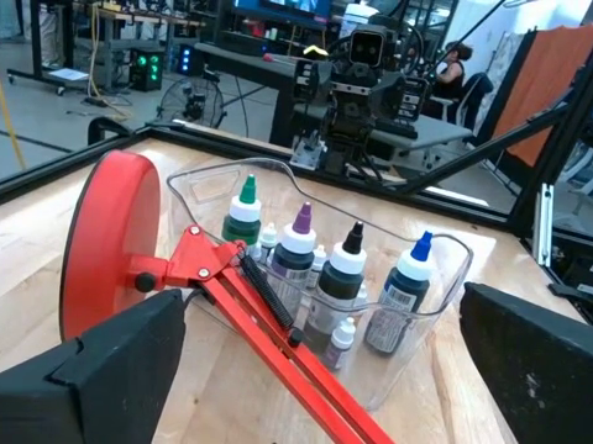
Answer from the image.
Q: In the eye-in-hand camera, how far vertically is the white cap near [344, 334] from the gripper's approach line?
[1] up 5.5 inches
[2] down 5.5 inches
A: [2]
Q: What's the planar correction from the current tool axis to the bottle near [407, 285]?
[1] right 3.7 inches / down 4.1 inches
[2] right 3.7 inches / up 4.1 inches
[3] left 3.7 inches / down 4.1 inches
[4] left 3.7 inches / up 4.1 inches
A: [1]
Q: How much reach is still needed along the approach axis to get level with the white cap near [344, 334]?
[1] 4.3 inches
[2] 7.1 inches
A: [2]
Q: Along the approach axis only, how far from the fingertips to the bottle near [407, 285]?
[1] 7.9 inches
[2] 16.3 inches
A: [1]
